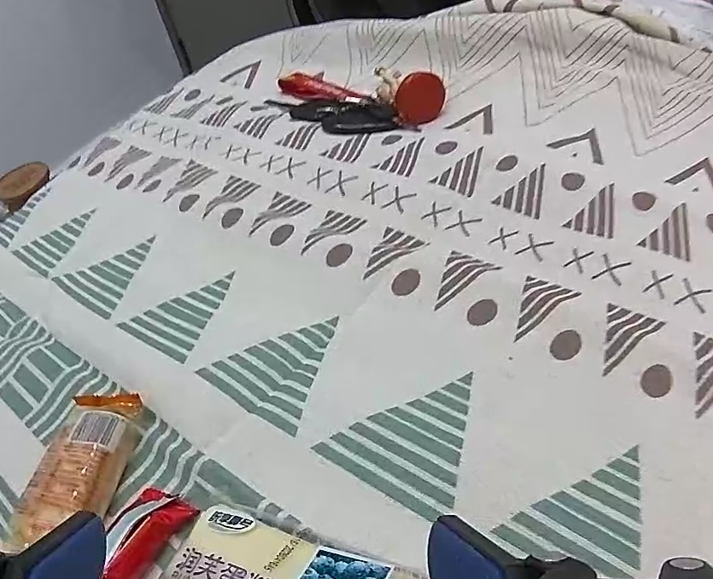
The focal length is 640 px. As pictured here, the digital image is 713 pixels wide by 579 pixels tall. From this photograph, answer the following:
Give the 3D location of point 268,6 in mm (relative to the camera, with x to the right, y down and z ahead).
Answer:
(-174, -632, 1308)

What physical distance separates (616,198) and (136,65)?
1.46m

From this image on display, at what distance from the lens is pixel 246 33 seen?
4.627 feet

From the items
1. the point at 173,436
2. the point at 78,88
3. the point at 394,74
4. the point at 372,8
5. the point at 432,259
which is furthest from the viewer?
the point at 78,88

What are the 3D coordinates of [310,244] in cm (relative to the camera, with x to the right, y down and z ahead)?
(-2.7, -2.7, 37.3)

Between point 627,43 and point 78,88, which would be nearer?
point 627,43

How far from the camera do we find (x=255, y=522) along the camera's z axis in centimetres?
22.6

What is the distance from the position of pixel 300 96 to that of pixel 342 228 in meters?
0.19

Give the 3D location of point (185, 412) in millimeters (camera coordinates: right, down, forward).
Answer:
(-82, 59, 297)

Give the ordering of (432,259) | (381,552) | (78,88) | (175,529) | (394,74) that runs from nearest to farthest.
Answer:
(381,552)
(175,529)
(432,259)
(394,74)
(78,88)

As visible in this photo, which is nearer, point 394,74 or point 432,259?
point 432,259

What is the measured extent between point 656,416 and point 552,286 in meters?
0.09

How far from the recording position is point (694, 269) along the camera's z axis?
297mm

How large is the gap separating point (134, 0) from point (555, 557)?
1614 millimetres

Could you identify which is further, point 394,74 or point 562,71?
point 394,74

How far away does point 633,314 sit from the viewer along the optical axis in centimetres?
28.6

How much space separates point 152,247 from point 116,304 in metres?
0.05

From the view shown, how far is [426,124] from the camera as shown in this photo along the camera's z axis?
45.8 centimetres

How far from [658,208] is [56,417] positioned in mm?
361

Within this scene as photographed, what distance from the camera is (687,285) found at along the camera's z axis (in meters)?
0.29

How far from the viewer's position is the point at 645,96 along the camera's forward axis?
416 mm

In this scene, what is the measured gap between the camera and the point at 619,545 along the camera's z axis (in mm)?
205

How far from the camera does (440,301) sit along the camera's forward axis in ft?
1.05
